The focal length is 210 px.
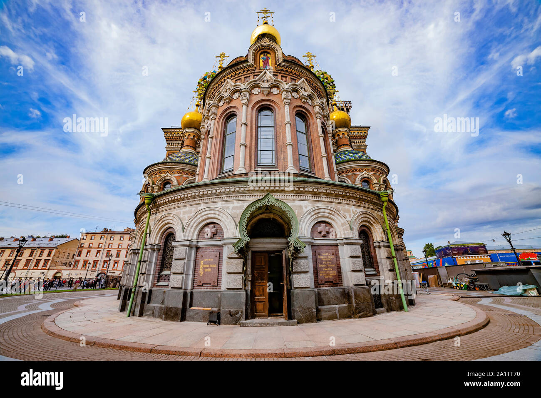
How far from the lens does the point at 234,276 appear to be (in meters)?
8.88

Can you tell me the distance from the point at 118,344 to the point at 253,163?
999cm

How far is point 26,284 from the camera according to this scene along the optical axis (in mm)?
42844

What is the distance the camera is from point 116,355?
17.8ft

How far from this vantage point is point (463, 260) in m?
52.3

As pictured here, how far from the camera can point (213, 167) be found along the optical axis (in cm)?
1403

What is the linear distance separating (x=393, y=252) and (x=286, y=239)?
5455 mm

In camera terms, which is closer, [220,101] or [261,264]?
[261,264]

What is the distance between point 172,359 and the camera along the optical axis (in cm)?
500

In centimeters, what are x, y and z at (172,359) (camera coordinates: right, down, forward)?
(-237, 387, 507)

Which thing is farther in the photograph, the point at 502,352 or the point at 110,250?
the point at 110,250

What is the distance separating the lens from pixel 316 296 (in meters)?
8.86

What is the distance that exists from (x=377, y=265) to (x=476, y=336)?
192 inches

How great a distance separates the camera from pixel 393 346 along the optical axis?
552 centimetres

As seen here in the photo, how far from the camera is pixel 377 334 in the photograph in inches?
253

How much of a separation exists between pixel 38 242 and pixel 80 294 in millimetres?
54165

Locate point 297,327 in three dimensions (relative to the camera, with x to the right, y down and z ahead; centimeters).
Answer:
(101, 474, 776)

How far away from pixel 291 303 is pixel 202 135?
46.5 feet

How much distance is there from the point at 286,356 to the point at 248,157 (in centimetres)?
1042

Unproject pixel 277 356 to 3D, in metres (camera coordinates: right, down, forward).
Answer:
(0.17, 3.83, 5.09)

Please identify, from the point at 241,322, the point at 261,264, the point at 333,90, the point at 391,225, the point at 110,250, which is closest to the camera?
the point at 241,322
